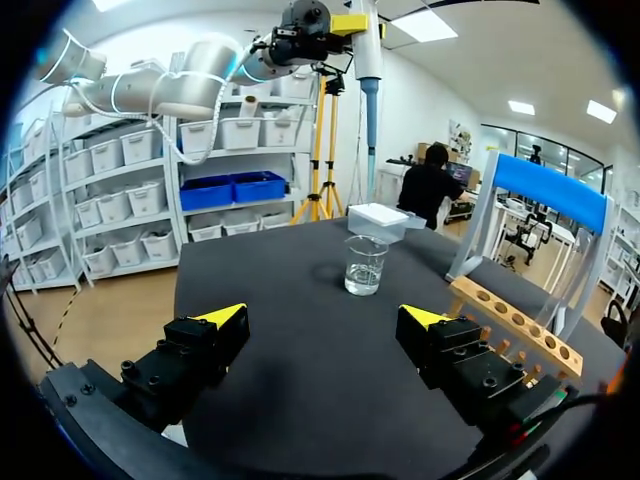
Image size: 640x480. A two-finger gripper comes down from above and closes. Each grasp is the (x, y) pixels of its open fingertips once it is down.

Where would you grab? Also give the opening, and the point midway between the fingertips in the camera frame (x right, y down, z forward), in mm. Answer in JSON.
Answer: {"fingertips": [[337, 257], [390, 265]], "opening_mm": 88, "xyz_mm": [65, 45, 334]}

